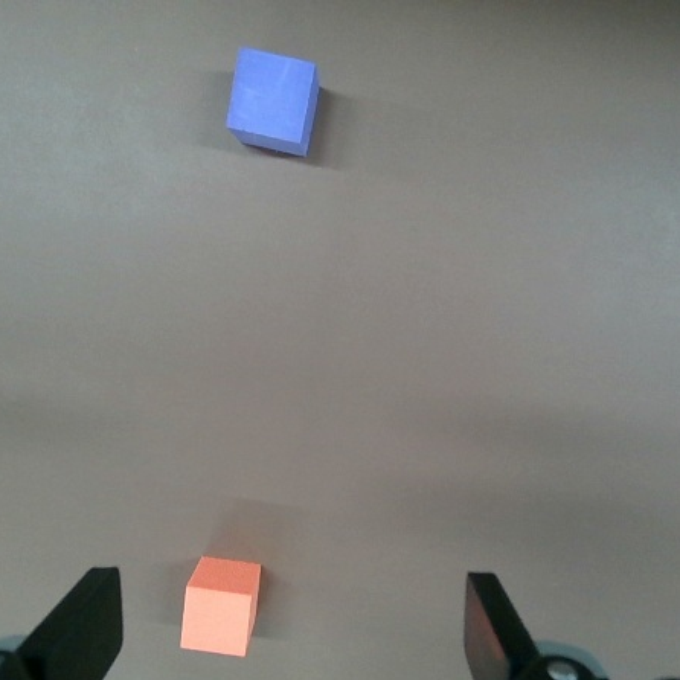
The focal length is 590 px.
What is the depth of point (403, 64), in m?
0.501
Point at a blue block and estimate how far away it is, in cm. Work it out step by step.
Position in the image: (275, 87)
Edges: (231, 93), (314, 110)
Span in pixels = √((314 − 231)² + (110 − 93)²) = 85 px
True span ≈ 6.4 cm
Depth = focal length × true span / span in pixels = 590 × 6.4 / 85 = 44.4 cm
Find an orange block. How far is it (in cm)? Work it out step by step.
Position in the image: (223, 586)
Edges: (184, 601), (255, 610)
Span in pixels = √((255 − 184)² + (610 − 601)²) = 72 px
True span ≈ 6.4 cm
Depth = focal length × true span / span in pixels = 590 × 6.4 / 72 = 52.4 cm
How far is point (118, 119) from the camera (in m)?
0.512
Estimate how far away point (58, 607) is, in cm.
12.8
